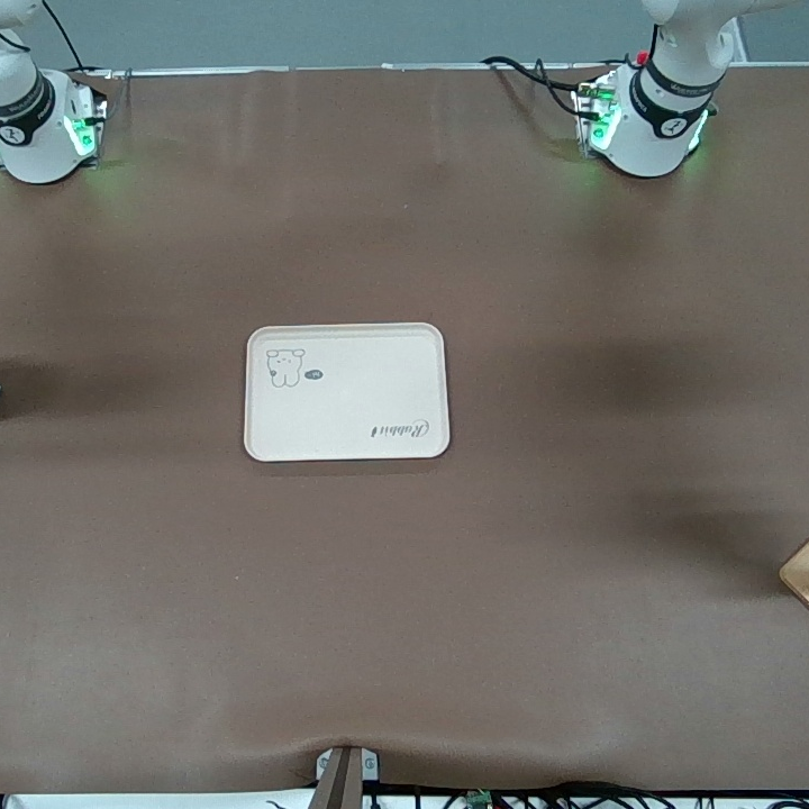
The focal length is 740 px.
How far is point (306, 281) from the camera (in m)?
1.21
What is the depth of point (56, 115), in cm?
120.1
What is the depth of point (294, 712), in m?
0.97
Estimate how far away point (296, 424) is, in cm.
111.9
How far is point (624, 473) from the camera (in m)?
1.08
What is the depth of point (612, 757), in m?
0.95
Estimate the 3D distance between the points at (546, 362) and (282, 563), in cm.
50.7
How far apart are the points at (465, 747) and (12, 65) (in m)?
1.14
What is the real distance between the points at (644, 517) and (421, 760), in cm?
45.6
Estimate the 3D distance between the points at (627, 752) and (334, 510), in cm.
49.4
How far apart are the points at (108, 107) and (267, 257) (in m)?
0.43
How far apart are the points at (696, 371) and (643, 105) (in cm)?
42.2
